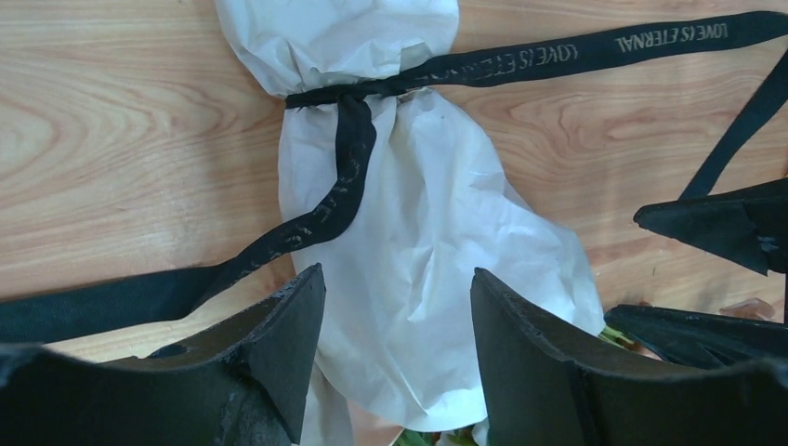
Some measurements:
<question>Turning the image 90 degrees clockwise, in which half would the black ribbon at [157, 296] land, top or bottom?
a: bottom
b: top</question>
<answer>b</answer>
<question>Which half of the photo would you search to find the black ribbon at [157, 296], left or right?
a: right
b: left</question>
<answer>b</answer>
